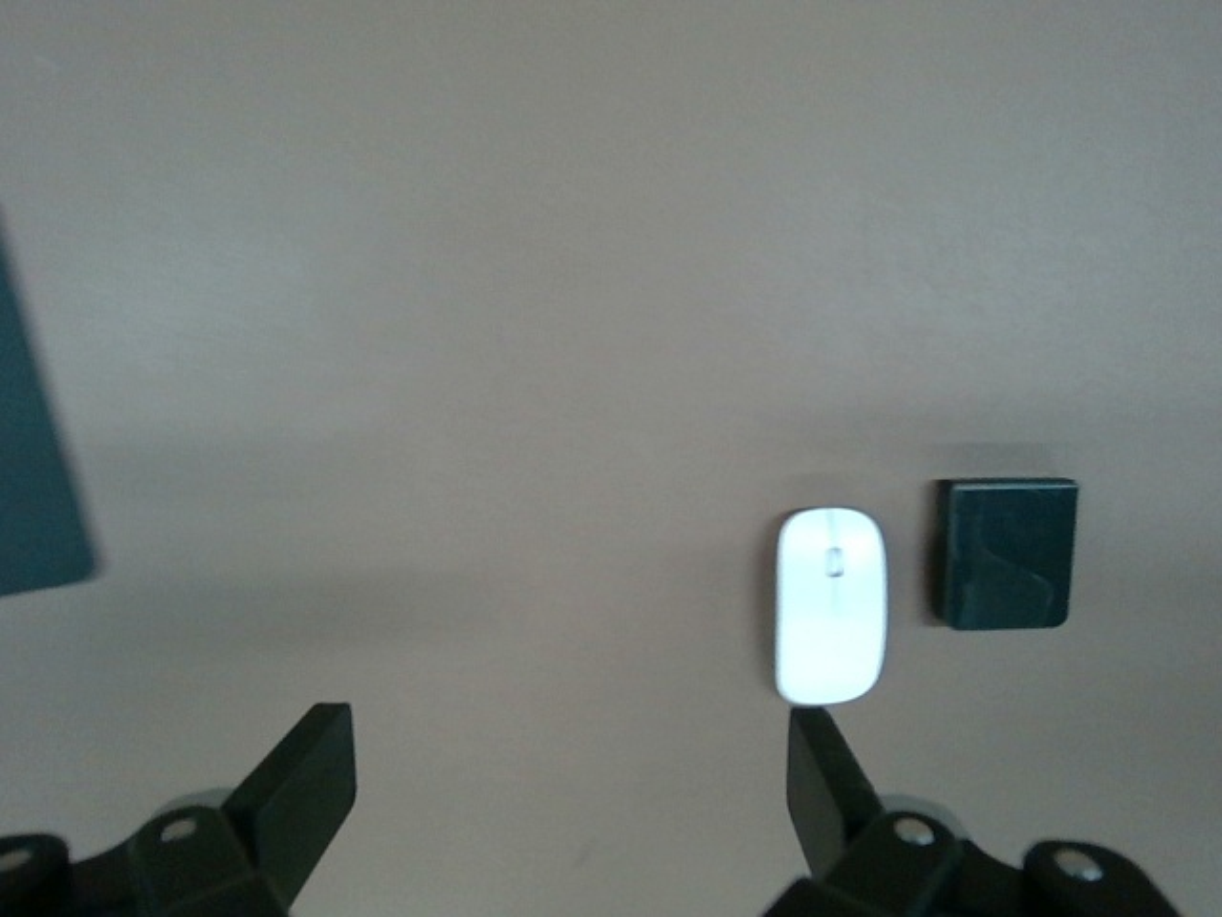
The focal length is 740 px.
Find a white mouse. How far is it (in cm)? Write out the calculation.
Pixel: (829, 549)
Edges: (831, 509), (831, 702)
Apparent size = 702 - 509 = 193 px
True size: about 10.5 cm
Depth = focal length * true size / apparent size = 740 * 10.5 / 193 = 40.3 cm
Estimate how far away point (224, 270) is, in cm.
37.7
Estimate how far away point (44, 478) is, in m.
0.389
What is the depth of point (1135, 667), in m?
0.424
